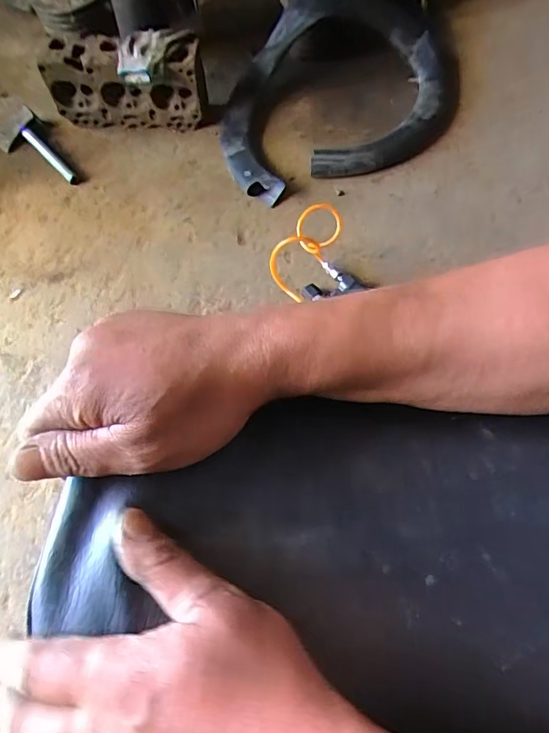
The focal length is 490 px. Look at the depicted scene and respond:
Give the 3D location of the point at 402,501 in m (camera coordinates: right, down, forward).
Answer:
(0.068, 0.072, 0.258)

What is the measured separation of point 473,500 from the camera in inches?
10.14

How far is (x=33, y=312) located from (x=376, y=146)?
91.0 centimetres

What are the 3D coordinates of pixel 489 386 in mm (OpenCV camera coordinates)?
(113, 10, 255)

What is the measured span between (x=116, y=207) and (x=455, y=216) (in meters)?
0.829

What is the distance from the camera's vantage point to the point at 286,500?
0.842 ft

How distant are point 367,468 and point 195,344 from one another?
0.376 feet

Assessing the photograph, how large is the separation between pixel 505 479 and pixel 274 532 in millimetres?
127

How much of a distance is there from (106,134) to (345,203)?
698mm

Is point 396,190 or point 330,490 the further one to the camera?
point 396,190

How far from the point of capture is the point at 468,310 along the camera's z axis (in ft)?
0.816

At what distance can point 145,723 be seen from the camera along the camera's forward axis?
186 millimetres

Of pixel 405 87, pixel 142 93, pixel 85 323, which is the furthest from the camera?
pixel 405 87

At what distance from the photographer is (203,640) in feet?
0.642

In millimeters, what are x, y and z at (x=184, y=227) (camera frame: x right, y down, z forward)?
(-219, -340, 1186)

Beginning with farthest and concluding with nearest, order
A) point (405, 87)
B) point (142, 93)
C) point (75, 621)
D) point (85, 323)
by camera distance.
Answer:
point (405, 87) → point (142, 93) → point (85, 323) → point (75, 621)

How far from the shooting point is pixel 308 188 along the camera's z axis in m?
1.237

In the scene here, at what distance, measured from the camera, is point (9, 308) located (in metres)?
1.061

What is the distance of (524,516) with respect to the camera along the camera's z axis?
0.832 ft

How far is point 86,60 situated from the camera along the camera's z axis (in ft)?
3.867

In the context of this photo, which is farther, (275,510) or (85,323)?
(85,323)

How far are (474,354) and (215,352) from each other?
13.2 cm

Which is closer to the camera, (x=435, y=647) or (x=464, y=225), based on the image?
(x=435, y=647)
